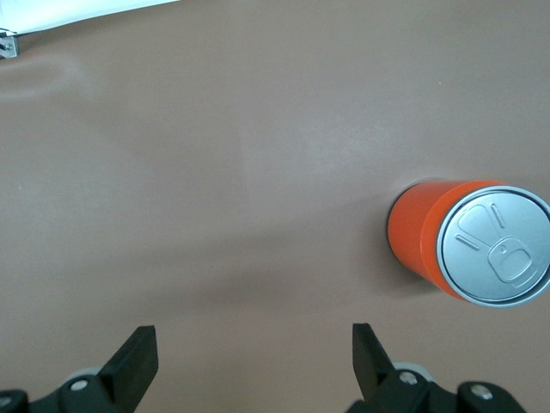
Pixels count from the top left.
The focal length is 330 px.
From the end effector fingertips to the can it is 38.8 cm.
